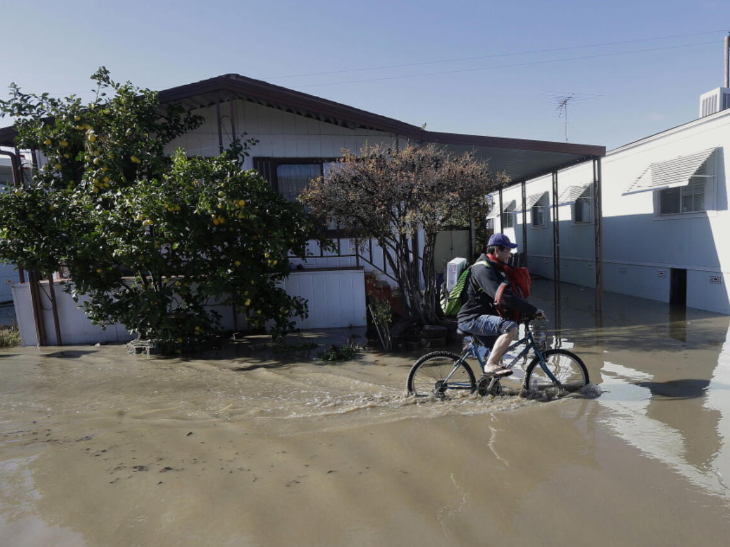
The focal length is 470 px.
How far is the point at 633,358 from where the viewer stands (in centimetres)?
658

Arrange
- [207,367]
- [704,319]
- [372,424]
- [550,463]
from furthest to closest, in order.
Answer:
[704,319], [207,367], [372,424], [550,463]

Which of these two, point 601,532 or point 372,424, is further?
point 372,424

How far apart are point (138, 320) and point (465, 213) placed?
5.46 meters

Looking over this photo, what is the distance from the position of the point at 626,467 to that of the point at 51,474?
14.1 ft

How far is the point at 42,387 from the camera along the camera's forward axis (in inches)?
241

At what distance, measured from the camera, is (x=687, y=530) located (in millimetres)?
2692

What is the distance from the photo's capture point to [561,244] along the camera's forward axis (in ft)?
55.0

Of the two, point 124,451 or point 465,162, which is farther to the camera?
point 465,162

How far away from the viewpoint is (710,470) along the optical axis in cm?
339

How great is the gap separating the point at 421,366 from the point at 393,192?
3.08 m

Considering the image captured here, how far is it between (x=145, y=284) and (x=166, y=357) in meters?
1.25

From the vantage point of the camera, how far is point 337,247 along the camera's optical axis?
9573mm

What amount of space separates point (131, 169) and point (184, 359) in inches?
132

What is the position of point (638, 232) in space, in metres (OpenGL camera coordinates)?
(7.22, 1.09, -12.48)

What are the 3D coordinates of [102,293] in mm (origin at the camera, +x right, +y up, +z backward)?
(-4230, -316, -7630)

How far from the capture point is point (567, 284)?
15910 mm

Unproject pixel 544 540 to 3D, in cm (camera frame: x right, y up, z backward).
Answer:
(100, -149, -263)

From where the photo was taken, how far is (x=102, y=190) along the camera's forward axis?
7.59 metres

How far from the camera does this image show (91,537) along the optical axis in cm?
278

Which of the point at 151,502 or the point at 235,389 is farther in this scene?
the point at 235,389

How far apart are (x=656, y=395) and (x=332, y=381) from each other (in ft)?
11.9

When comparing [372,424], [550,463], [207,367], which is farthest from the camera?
[207,367]
